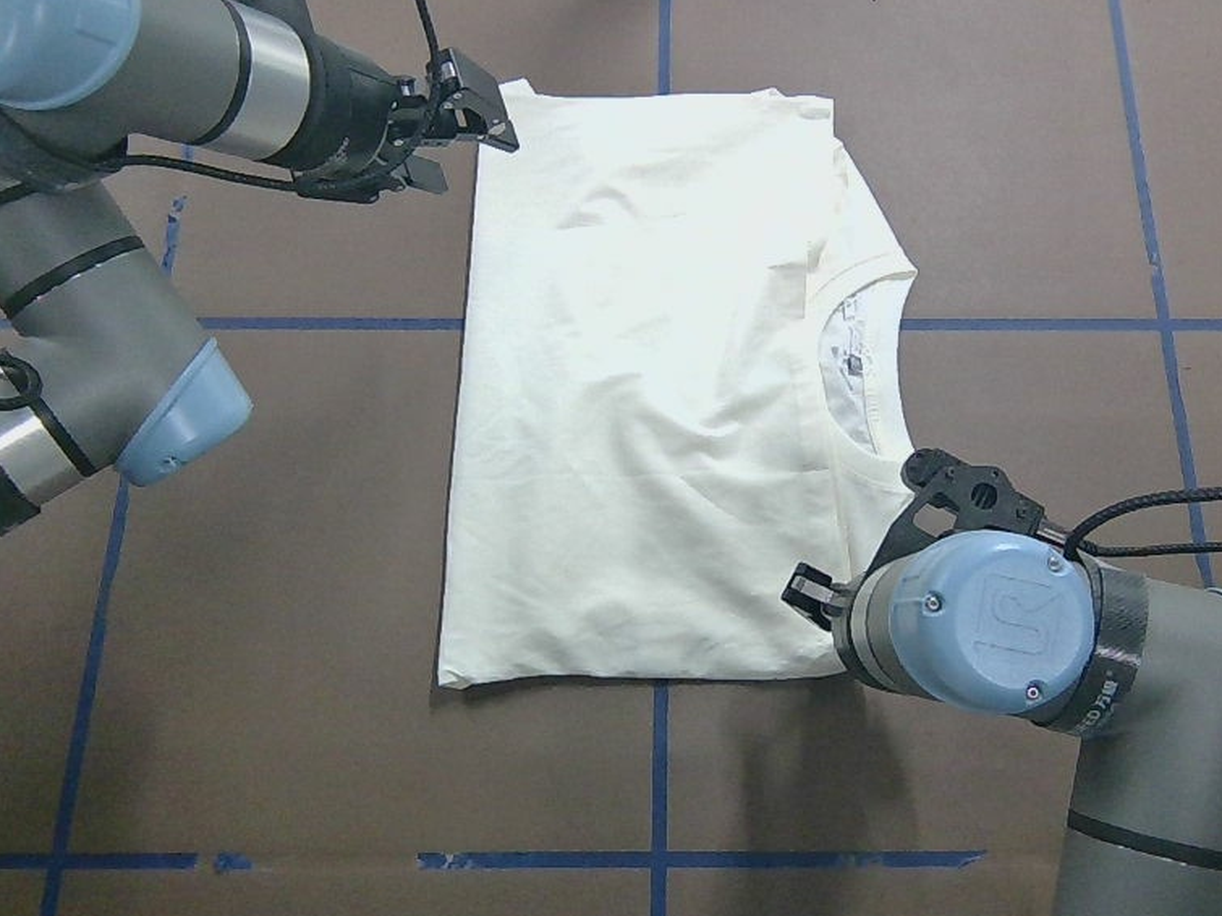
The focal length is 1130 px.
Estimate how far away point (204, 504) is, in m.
0.84
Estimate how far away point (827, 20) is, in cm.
100.9
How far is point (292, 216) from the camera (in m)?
0.93
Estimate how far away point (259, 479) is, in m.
0.85
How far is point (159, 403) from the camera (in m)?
0.56
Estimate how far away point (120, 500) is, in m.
0.84
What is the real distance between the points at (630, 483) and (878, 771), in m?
0.27
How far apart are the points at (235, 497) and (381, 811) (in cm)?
25.9
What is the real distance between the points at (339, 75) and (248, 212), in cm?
37.0
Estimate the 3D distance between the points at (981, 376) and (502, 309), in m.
0.38
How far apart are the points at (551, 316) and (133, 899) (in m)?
0.49
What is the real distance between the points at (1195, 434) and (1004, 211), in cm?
23.7
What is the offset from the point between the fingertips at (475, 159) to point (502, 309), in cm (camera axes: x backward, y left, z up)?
-11.9, 0.1, -8.6
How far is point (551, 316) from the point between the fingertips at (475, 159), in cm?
15.0
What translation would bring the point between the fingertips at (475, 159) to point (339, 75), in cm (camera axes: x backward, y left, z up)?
15.5, 4.3, 0.4
